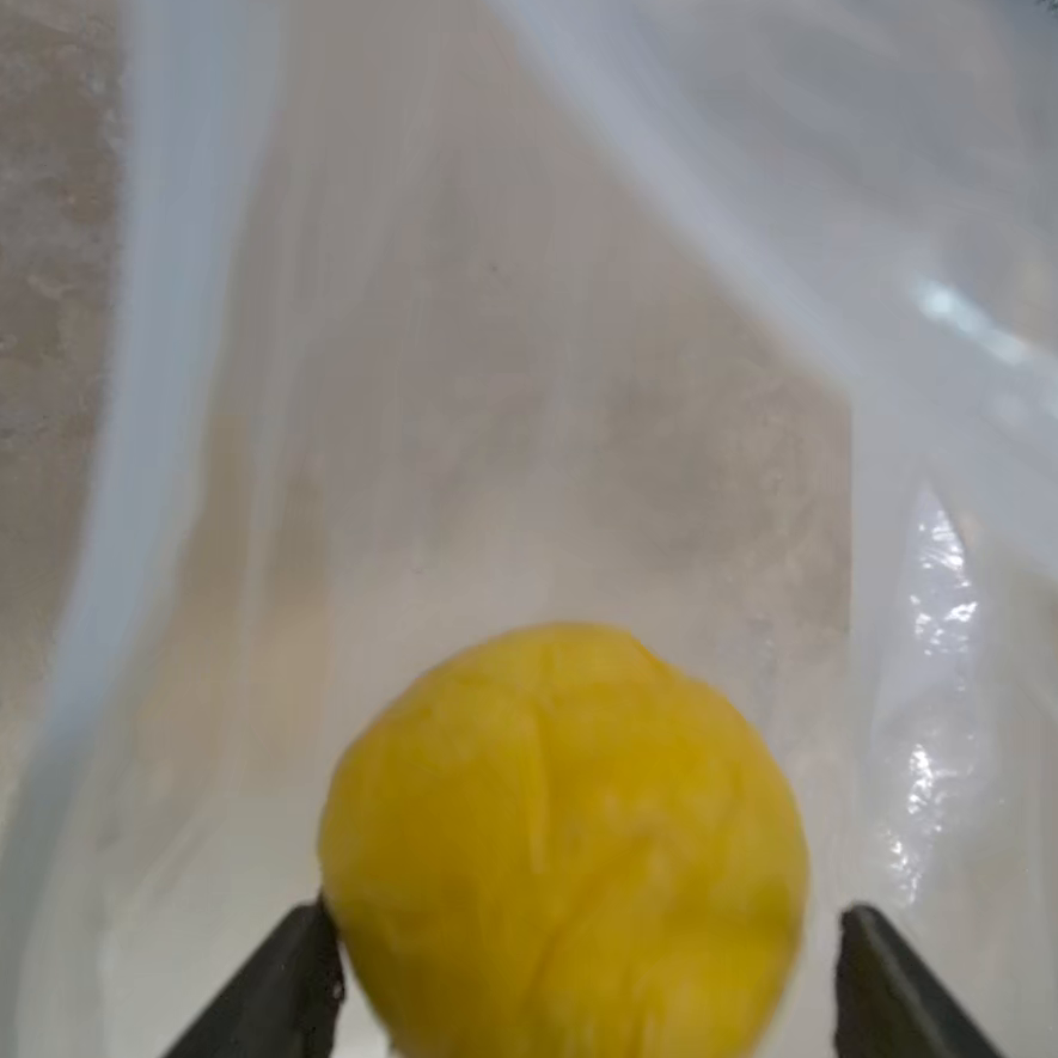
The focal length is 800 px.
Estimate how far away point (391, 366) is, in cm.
20.1
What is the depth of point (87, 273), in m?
0.160
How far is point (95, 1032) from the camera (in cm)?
15.2
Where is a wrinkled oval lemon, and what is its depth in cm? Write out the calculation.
Pixel: (563, 845)
Opposite edges: (371, 1004), (781, 774)
Size in the image = sqrt((781 - 371)^2 + (1004 - 774)^2) = 470 px
Physical size: about 5.3 cm
Distance = focal length * physical size / size in the image = 800 * 5.3 / 470 = 9.0 cm
